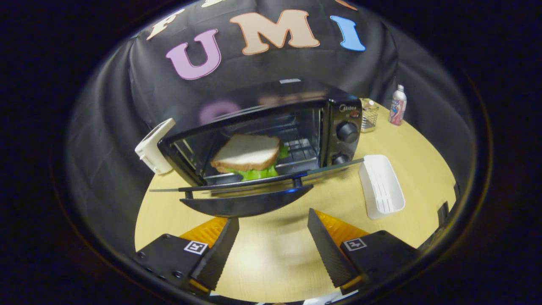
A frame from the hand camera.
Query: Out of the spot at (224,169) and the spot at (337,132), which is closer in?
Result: The spot at (337,132), it seems.
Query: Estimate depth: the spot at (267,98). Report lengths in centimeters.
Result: It's about 19.7cm away.
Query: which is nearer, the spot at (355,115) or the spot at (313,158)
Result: Looks like the spot at (355,115).
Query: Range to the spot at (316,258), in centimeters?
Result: Approximately 16.4cm.
